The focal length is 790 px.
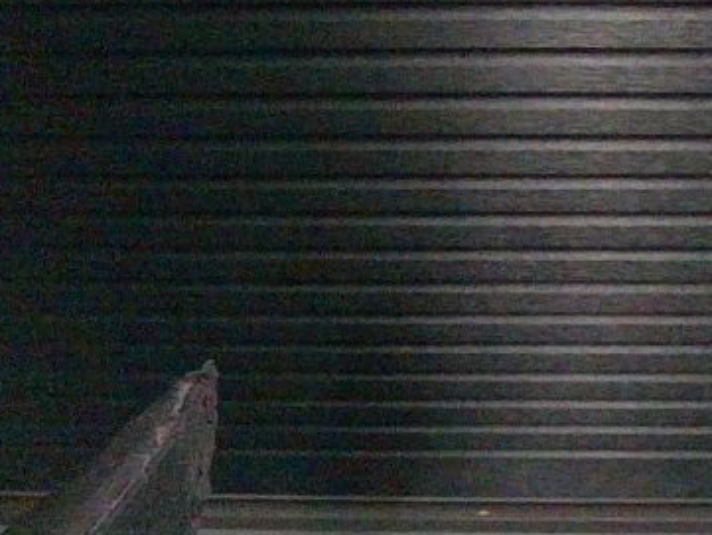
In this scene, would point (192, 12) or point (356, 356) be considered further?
point (356, 356)

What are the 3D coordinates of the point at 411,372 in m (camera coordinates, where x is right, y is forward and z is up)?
(0.034, 0.483, -0.063)

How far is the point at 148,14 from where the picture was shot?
375mm

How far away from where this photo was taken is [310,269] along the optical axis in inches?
17.54

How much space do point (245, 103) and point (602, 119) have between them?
0.577 ft

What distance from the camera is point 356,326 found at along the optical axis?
1.531ft

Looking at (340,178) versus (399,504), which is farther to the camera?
(399,504)

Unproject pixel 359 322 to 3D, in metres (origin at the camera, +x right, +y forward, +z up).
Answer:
(0.003, 0.464, -0.031)

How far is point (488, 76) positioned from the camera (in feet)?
1.208

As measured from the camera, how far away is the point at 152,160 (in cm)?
41.9

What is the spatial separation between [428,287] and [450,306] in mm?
18

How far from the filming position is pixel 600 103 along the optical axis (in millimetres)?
370

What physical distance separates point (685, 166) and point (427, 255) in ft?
0.472

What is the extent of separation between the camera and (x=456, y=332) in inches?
18.09

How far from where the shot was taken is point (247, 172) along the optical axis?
41.7cm

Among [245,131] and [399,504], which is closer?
[245,131]

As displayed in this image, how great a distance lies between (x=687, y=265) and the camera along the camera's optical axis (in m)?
0.414

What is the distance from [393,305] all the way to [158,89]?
17.0cm

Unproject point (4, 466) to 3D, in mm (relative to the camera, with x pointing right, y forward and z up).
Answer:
(-223, 551, -127)

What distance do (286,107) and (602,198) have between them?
167 millimetres

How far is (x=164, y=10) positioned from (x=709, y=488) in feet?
1.413
